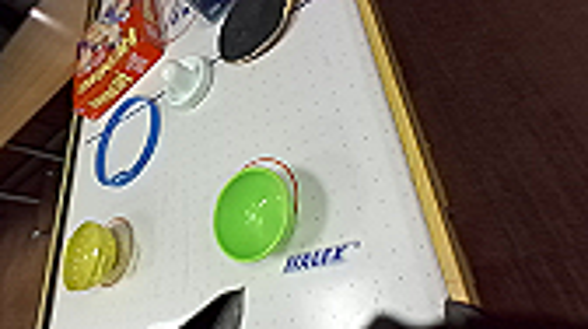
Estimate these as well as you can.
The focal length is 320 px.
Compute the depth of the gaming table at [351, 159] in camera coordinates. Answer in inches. 14.4
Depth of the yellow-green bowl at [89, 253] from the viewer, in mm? 551
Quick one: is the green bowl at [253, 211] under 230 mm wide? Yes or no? Yes.
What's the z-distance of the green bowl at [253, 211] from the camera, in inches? 16.1
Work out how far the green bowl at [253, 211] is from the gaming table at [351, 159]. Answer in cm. 14.4
